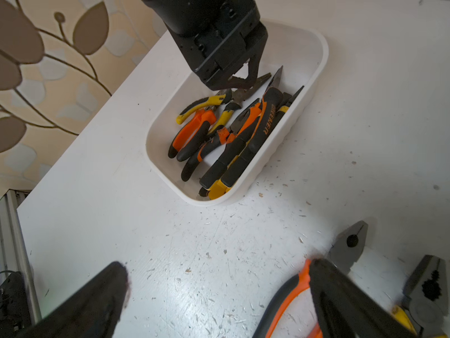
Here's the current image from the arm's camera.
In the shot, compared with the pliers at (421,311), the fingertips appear higher.
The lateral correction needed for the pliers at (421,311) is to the right.
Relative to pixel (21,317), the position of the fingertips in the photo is higher.
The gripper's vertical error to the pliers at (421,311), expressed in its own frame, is 0.081 m down.
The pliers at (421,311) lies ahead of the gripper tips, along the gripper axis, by 0.027 m.
